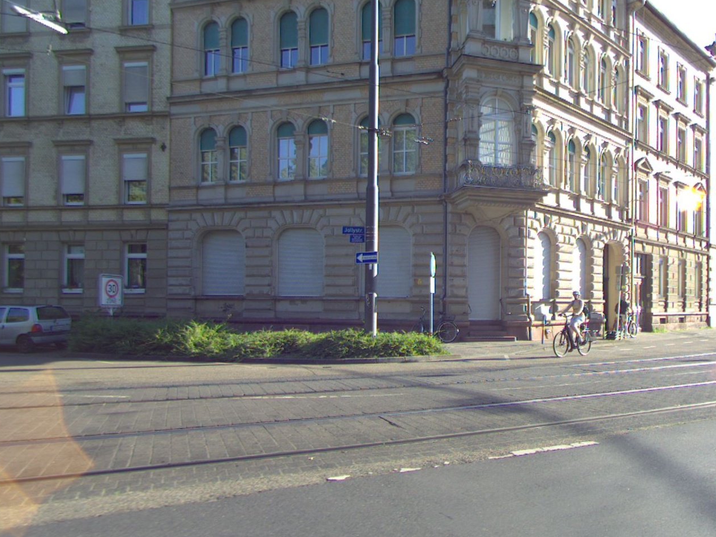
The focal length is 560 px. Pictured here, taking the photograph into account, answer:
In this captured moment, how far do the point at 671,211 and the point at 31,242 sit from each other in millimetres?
31467

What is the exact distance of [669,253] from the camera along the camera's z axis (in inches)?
1153

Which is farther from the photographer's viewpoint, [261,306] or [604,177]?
[604,177]

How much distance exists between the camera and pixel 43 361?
15499 mm

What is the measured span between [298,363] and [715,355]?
12.0m

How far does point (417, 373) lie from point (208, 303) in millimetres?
13339

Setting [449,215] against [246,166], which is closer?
[449,215]

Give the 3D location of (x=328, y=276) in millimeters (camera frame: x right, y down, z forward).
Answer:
(-1068, 318, 21203)

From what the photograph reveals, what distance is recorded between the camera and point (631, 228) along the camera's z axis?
26254mm

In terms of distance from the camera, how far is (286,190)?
2214cm

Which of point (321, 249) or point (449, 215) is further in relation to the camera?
point (321, 249)

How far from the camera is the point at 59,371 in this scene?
12.6 m

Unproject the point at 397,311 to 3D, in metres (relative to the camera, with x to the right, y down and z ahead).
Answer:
(1.46, 1.50, 20.30)

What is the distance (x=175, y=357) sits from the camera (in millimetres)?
15568

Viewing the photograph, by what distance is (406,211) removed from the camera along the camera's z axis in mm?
20247

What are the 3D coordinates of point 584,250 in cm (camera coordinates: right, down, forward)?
(993, -78, 2352)

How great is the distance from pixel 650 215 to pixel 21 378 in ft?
90.9

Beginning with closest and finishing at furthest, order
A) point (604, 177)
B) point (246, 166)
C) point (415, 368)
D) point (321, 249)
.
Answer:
point (415, 368) → point (321, 249) → point (246, 166) → point (604, 177)

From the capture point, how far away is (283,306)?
21.9 metres

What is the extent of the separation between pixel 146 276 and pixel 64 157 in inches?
241

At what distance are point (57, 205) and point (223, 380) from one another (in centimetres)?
1778

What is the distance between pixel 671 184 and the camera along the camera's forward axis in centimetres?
2972

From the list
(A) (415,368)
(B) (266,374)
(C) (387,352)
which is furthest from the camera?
(C) (387,352)
